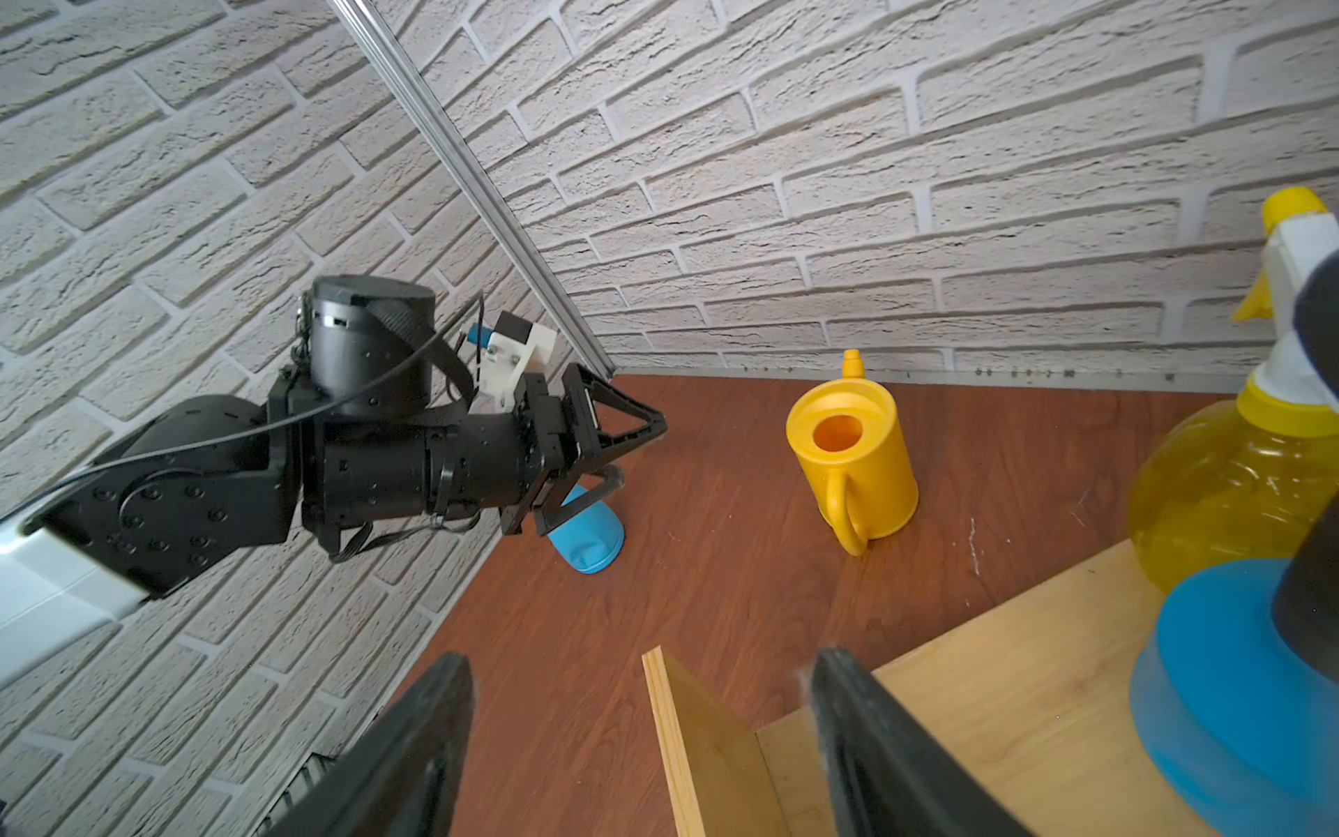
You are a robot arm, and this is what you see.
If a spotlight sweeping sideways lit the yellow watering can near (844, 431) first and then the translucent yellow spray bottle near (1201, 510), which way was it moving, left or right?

right

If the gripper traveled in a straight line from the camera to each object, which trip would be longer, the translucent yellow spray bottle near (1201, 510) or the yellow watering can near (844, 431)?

the yellow watering can

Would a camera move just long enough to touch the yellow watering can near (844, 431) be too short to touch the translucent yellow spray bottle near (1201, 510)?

no

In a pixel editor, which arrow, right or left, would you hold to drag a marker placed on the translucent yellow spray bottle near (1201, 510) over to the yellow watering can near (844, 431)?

left

